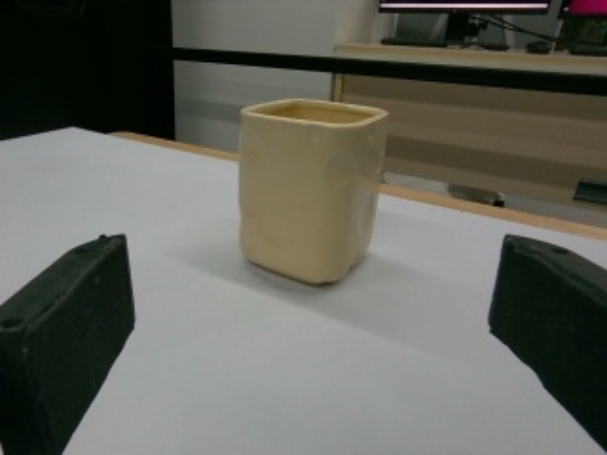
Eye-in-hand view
Q1. At what distance from the camera does the surface at (258, 317) appear?
A1. 24.5 cm

Q2. camera to the surface at (545, 82) longer than camera to the surface at (152, 165)? True or false?
A2. true

Q3. the depth at the surface at (220, 427)?
A3. 17.5 cm

Q4. how far is it the surface at (71, 408) to the surface at (545, 82)
A4. 112.6 cm

Q5. Need to know the nearer one: the surface at (294, 35) or the surface at (71, 408).
A5. the surface at (71, 408)

Q6. How far does the surface at (31, 368) lie from the point of view of this shot?
A6. 5.7 cm

